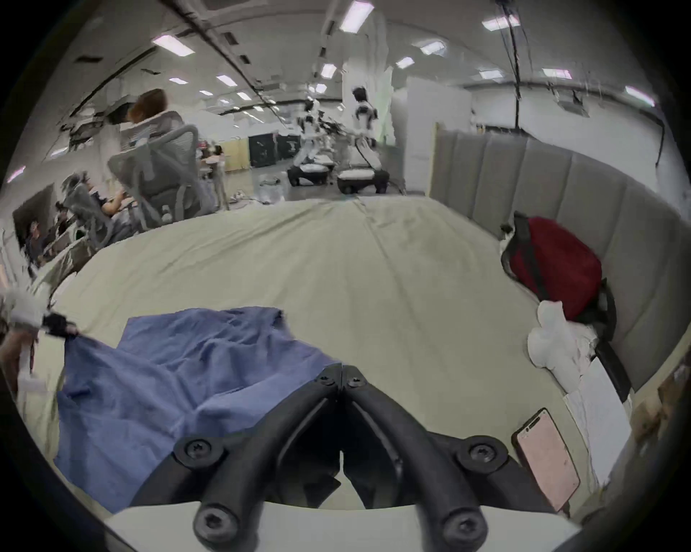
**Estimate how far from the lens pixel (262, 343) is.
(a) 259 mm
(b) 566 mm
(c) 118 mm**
a

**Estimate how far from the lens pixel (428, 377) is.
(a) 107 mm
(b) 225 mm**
b

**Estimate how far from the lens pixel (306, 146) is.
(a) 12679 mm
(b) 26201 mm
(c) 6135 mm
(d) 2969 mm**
d

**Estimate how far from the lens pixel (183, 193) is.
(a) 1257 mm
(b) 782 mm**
b

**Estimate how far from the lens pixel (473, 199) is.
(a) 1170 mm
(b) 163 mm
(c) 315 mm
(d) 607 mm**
d

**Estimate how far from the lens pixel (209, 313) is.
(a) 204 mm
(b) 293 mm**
b

